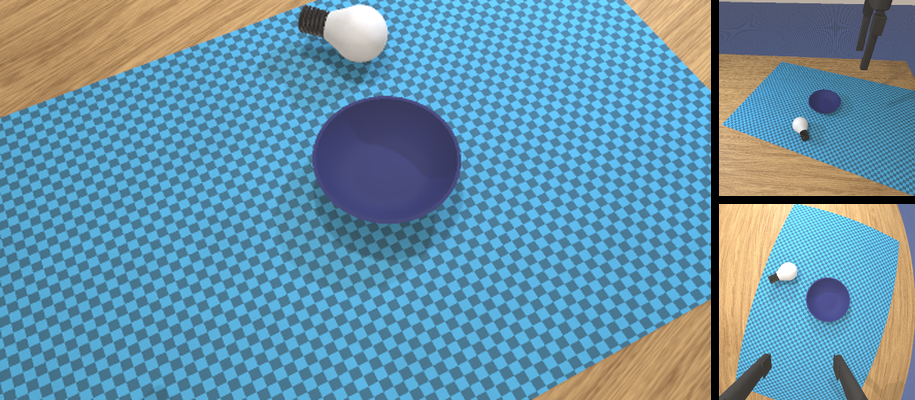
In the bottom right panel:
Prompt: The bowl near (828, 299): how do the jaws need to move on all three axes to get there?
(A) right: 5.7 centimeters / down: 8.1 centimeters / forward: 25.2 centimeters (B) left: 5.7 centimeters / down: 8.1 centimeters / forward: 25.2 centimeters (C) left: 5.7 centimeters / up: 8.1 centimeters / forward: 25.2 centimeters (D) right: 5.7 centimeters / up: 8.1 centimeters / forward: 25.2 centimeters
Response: (D)

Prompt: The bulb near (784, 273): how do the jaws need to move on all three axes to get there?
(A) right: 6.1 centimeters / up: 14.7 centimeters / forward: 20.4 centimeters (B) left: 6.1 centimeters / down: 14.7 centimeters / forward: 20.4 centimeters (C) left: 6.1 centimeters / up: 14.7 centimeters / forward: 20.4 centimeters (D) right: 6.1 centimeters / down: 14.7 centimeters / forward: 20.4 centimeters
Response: (C)

